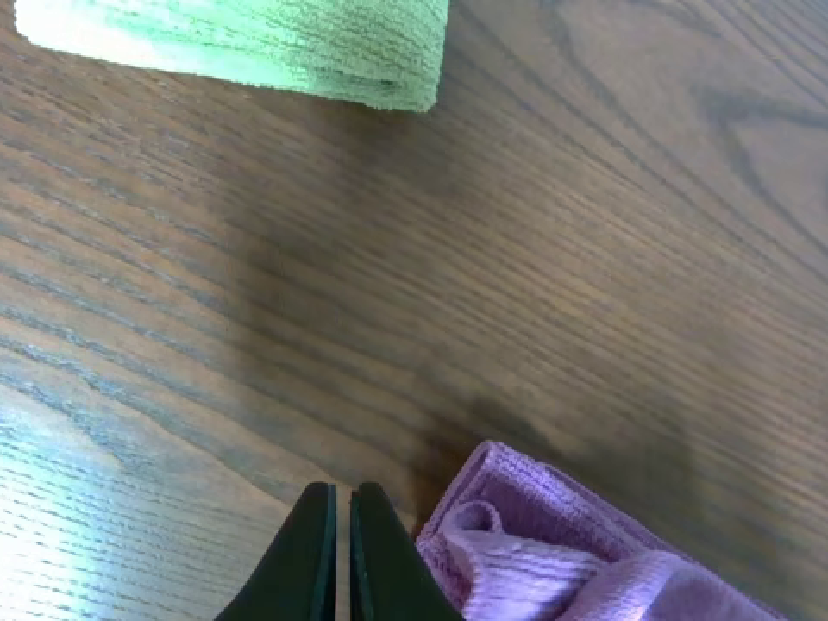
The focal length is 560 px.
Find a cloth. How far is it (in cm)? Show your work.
Position in the image: (352, 50)
Opposite edges: (87, 56), (440, 56)
Apparent size = 440 - 87 = 353 px
Physical size ≈ 12.7 cm
Depth = focal length * physical size / apparent size = 560 * 12.7 / 353 = 20.1 cm
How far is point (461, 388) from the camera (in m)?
0.232
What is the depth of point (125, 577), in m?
0.192
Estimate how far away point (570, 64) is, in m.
0.254
